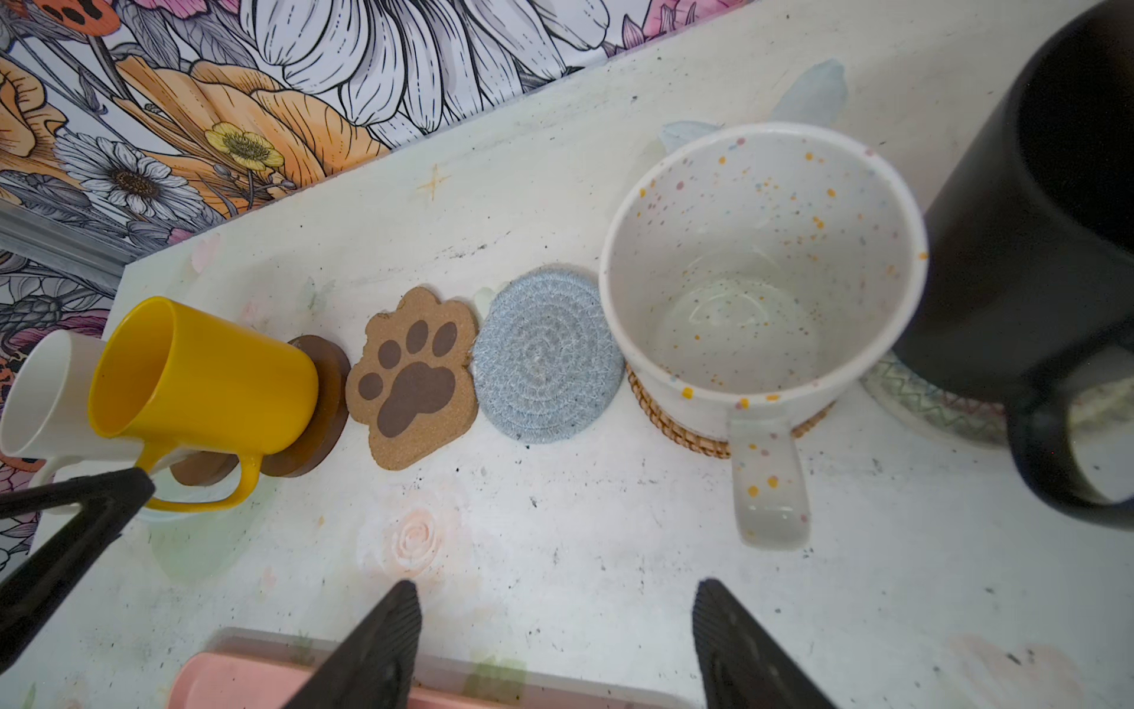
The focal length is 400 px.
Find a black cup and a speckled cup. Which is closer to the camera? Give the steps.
Black cup: pixel (1017, 335), depth ≈ 12.2 cm
Speckled cup: pixel (765, 252), depth ≈ 18.2 cm
Comparison: 12.2 < 18.2
Answer: black cup
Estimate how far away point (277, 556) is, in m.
0.30
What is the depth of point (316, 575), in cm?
28.1
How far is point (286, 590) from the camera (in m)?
0.29
